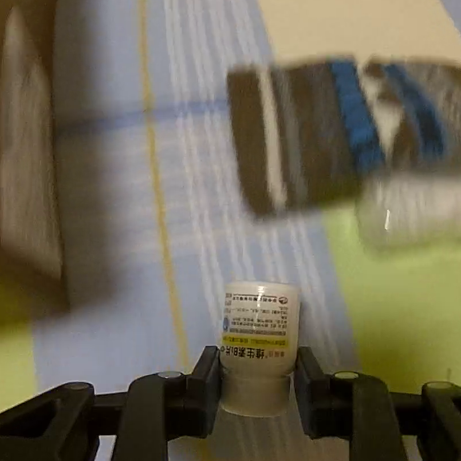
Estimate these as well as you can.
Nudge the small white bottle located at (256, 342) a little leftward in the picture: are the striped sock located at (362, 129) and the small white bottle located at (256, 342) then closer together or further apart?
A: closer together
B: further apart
B
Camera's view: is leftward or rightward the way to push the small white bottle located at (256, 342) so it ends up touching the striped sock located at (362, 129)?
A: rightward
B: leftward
A
